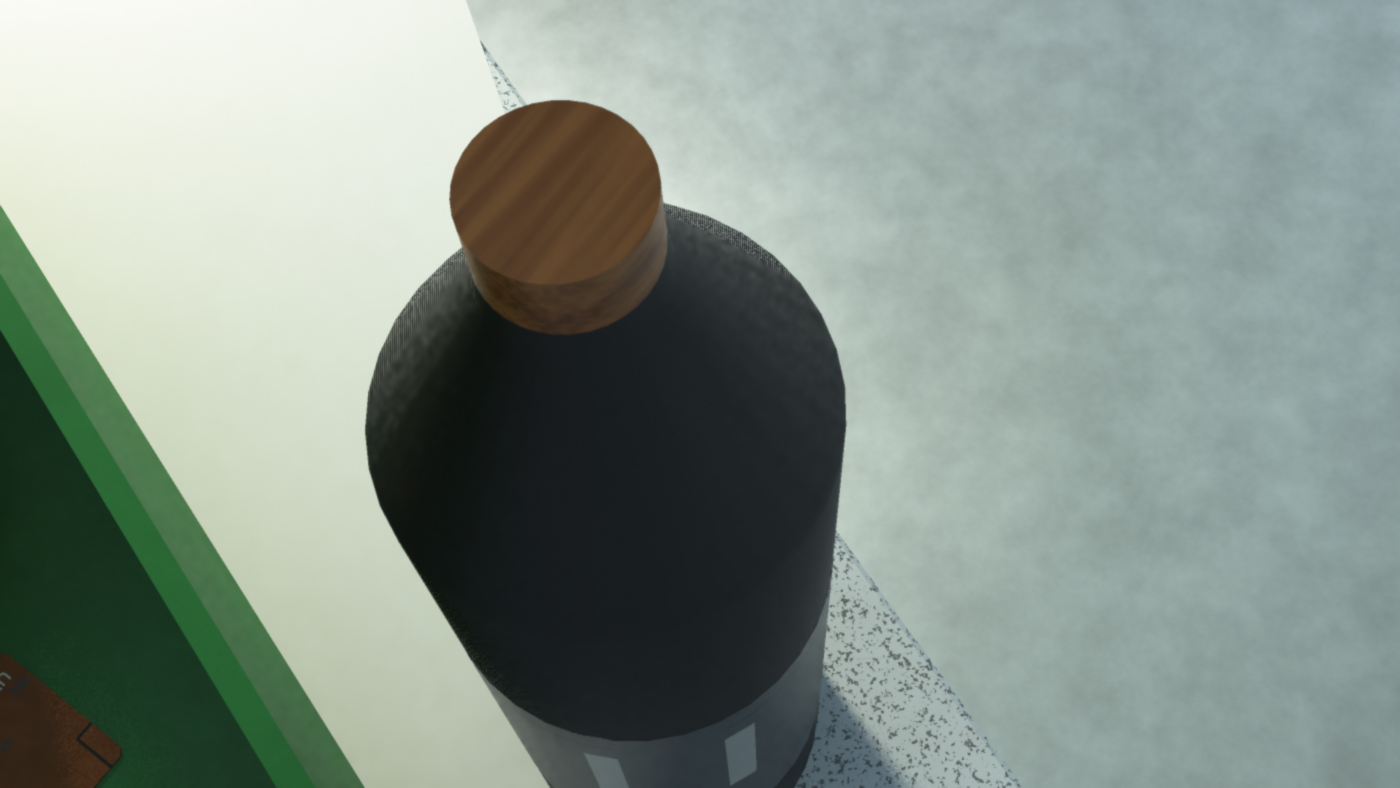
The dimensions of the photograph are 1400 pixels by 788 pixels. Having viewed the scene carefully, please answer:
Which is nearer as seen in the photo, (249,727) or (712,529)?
(712,529)

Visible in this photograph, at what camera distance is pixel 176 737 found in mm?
529

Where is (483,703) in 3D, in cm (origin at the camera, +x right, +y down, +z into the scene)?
(-6.6, 9.5, 53.2)

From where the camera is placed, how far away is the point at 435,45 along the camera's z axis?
630mm

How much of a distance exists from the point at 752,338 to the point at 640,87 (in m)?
1.382

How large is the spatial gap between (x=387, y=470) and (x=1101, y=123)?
139.0 cm

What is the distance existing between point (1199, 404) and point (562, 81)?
65.5 centimetres

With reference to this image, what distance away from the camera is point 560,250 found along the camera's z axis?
24.1 cm

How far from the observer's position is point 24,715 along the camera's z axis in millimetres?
533

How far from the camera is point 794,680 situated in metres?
0.392

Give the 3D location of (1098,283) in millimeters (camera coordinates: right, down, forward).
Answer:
(353, -98, 1537)

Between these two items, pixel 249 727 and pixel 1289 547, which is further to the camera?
pixel 1289 547

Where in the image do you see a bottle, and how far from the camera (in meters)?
(616, 463), 0.274 meters

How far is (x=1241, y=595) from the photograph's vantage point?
1.418 metres

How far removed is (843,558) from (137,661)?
222mm

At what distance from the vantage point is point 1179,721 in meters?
1.379

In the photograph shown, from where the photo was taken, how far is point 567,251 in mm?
241

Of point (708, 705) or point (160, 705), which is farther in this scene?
point (160, 705)
